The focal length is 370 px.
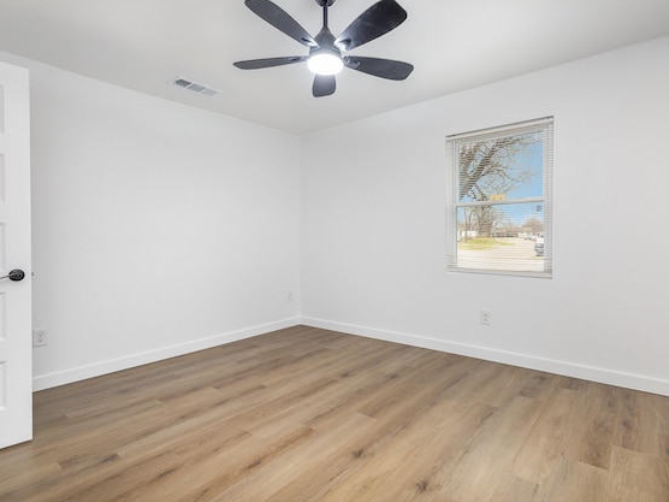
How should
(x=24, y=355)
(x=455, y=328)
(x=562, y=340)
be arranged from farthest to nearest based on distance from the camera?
(x=455, y=328), (x=562, y=340), (x=24, y=355)

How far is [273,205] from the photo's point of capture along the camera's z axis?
186 inches

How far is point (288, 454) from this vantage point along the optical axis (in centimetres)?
202

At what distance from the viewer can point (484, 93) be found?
3.40 metres

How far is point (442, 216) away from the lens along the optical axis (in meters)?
3.73

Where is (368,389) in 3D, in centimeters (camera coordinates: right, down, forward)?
(27, 107, 287)

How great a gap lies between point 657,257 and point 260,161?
393 centimetres

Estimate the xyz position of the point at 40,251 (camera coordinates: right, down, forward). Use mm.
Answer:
(-2283, 0, 2989)

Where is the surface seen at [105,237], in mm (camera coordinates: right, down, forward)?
(-1993, -116, 3330)

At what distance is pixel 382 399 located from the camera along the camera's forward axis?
270cm

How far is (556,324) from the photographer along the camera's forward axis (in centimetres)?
306

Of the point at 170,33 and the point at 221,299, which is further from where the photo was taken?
the point at 221,299

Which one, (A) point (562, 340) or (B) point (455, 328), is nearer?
(A) point (562, 340)

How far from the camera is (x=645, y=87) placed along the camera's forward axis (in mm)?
2634

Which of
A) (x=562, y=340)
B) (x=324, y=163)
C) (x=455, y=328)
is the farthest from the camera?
(x=324, y=163)

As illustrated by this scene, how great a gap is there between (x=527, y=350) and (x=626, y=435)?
3.68 ft

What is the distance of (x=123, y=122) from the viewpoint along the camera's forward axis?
135 inches

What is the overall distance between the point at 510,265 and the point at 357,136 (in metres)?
2.25

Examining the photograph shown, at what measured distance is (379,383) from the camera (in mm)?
2990

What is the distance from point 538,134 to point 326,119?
7.42ft

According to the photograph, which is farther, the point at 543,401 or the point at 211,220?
the point at 211,220

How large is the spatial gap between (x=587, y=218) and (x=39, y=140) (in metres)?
4.33

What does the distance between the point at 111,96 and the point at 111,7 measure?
4.04 ft
